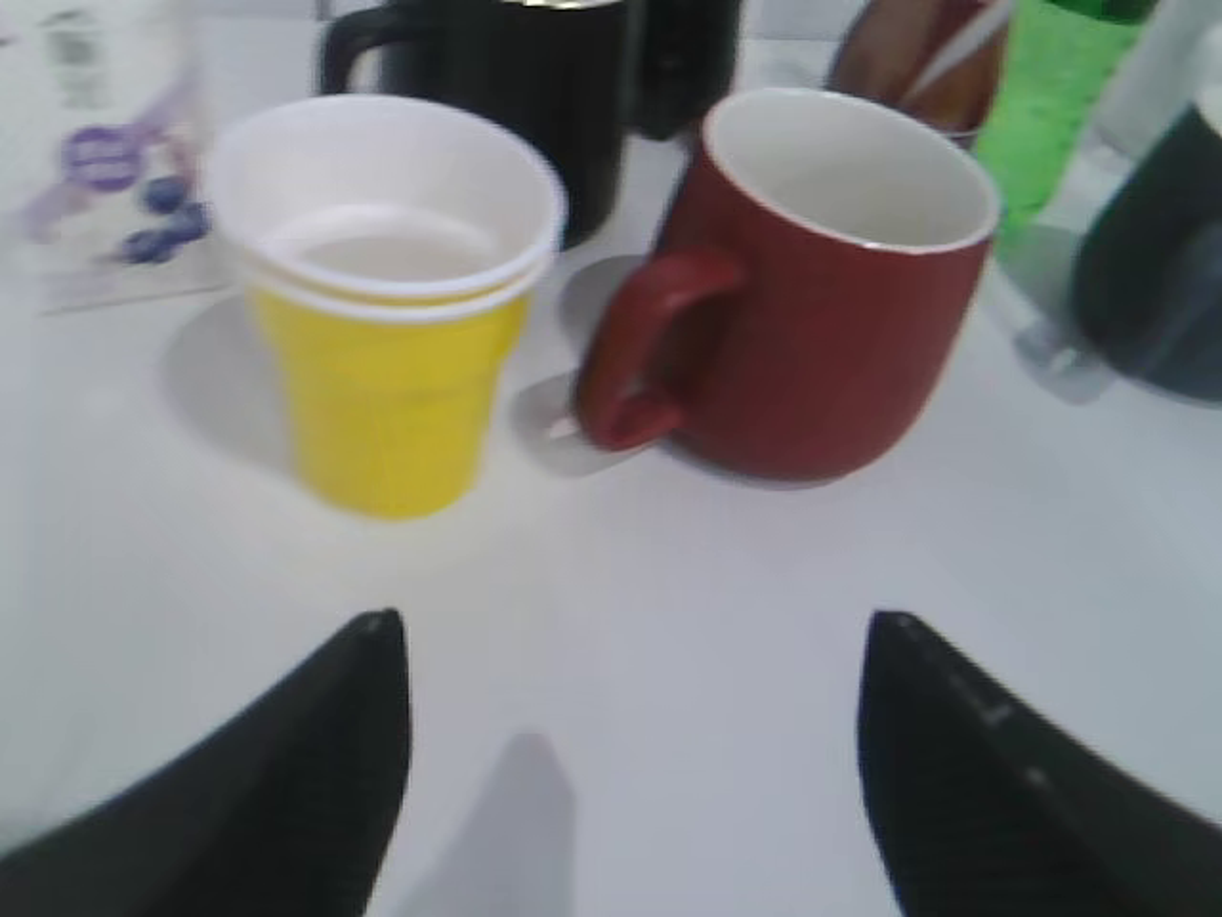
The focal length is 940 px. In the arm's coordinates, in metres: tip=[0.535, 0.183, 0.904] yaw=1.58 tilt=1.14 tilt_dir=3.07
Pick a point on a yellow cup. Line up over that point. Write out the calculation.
Yellow cup: pixel (386, 308)
Where the gripper would land: (553, 914)
Offset right in the image ≈ -0.045 m
Offset up in the image ≈ 0.082 m
Image right, in the arm's axes = (cos(yaw), sin(yaw)) = (cos(1.58), sin(1.58)) = (-0.009, 1.000)
Image up, in the arm's axes = (-sin(yaw), cos(yaw)) = (-1.000, -0.009)
Move = offset right · image right + offset up · image up = -0.045 · (-0.009, 1.000) + 0.082 · (-1.000, -0.009) = (-0.082, -0.046) m
Goal = tip + move = (0.535, 0.183) + (-0.082, -0.046) = (0.453, 0.137) m
Distance to move = √((-0.082)² + (-0.046)²) = 0.094 m
Lined up before moving (within 0.02 m)? 0.094 ≥ 0.02, so no
